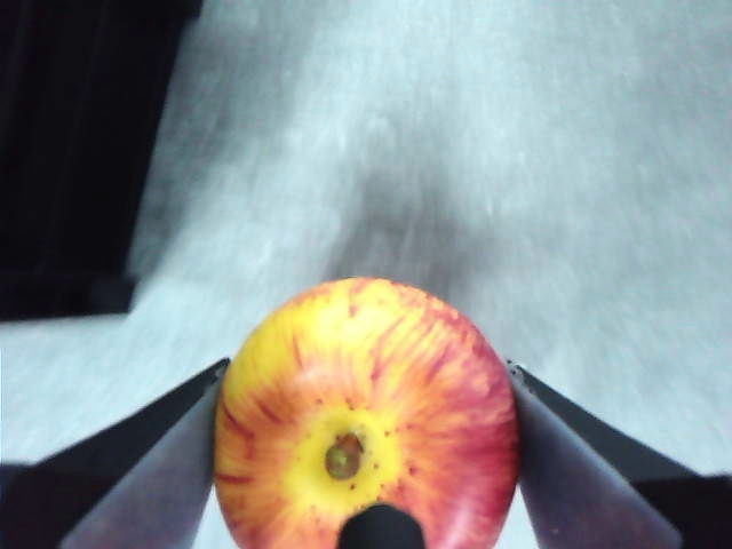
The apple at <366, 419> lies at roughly 9.5cm from the camera.
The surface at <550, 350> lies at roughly 16.8cm from the camera.
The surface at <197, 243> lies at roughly 18.1cm from the camera.
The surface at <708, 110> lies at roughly 16.5cm from the camera.
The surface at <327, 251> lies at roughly 17.6cm from the camera.
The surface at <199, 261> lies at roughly 18.1cm from the camera.
